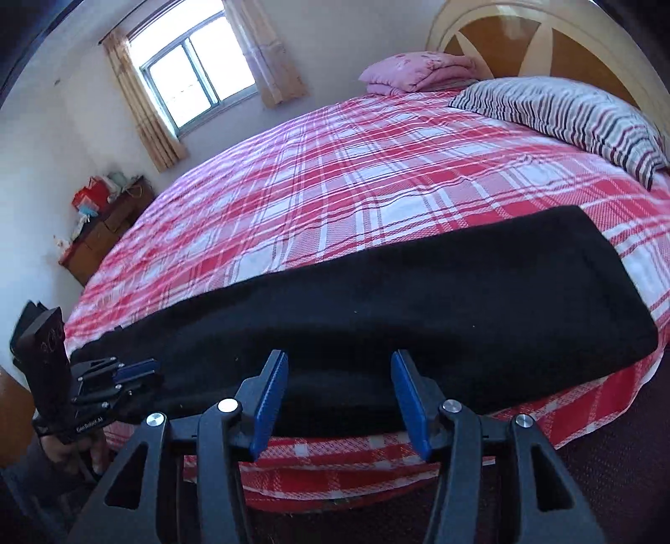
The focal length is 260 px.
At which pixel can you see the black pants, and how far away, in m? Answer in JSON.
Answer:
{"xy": [419, 301], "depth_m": 0.133}

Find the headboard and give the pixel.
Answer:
[545,46]

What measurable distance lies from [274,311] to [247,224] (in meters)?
0.27

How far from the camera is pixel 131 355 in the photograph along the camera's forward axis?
265 mm

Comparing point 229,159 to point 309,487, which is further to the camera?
point 229,159

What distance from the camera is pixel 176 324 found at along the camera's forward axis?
0.24 meters

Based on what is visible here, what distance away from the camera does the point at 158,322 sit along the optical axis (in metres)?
0.27

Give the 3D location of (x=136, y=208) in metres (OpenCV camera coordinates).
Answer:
(-1.966, -0.776, 1.874)

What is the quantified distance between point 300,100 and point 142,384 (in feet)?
7.54

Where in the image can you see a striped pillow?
(565,112)

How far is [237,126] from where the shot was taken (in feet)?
6.11

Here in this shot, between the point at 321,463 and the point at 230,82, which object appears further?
the point at 230,82

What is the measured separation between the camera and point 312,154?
1.784ft

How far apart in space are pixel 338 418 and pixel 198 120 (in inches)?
104.09

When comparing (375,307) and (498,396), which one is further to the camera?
(375,307)

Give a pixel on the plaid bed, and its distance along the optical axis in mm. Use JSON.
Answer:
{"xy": [335, 175], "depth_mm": 404}

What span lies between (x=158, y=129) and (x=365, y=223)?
2601 mm

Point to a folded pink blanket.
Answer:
(414, 68)

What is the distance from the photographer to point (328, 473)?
12.0 cm

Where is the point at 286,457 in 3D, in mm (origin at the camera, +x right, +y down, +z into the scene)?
(-26, 89, 111)

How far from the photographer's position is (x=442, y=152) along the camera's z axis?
0.34 metres

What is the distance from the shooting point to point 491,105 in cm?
41.4
